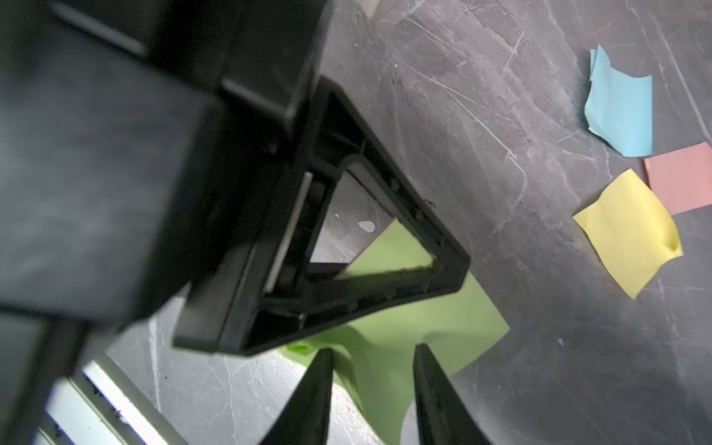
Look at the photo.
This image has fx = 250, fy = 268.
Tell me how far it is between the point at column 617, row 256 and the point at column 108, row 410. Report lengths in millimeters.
404 mm
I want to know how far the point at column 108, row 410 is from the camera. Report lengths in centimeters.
17.7 cm
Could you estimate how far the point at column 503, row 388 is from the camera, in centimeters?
19.1 cm
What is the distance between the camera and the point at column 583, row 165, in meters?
0.219 m
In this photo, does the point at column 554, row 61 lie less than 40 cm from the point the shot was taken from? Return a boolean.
True
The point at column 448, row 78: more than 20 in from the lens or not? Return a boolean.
False
